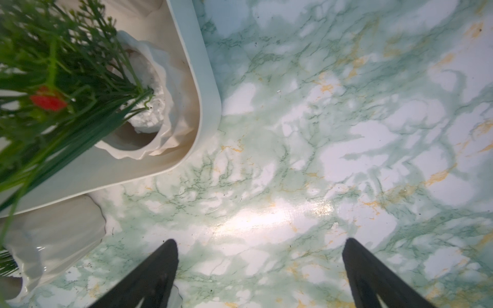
Question: To slip past the white pot at pixel (55, 233) without contact, should the gripper travel along the right or left part of the frame?
Answer: Right.

Question: Assuming x increases rightward, does the potted gypsophila at pixel (72, 90) have a smaller x-coordinate than the image's centre pixel?
Answer: Yes.

Question: Pulling the potted gypsophila at pixel (72, 90) toward the side edge of the photo it's closest to: right or left?
Answer: Left.

